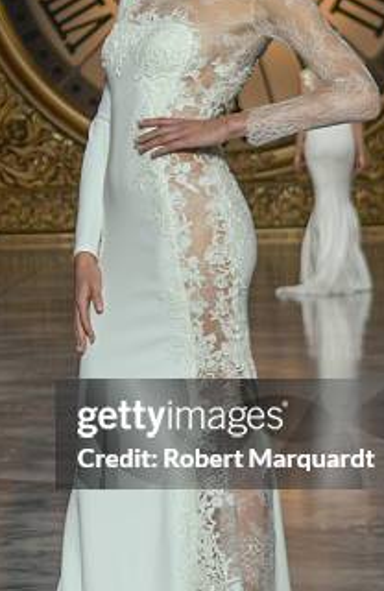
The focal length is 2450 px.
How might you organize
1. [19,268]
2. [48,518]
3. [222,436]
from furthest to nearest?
[19,268], [48,518], [222,436]

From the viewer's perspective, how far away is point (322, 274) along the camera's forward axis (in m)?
13.6

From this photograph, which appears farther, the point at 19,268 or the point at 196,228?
the point at 19,268

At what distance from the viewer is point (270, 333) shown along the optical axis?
1106 centimetres

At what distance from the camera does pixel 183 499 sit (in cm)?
391

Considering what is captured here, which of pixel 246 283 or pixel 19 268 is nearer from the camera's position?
pixel 246 283

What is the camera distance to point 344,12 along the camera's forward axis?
18.9 metres

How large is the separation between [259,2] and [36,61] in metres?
15.2

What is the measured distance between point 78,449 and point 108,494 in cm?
12

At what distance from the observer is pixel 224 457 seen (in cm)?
395

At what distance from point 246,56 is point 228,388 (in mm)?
546

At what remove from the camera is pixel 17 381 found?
9413 millimetres

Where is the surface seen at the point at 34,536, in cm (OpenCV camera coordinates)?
(-38, 58, 593)

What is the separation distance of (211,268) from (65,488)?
111 inches

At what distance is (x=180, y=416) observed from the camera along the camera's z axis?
155 inches

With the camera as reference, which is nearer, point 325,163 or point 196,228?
point 196,228

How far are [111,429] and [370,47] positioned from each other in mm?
15210

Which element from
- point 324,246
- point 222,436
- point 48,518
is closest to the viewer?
point 222,436

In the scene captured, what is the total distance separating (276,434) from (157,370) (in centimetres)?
387

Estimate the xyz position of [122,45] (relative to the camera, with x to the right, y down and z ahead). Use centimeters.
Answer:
(-11, -41, 400)

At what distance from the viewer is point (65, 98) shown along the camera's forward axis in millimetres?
19006

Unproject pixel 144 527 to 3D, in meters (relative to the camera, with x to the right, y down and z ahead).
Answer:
(-0.08, 0.37, 3.91)

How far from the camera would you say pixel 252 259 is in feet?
13.3
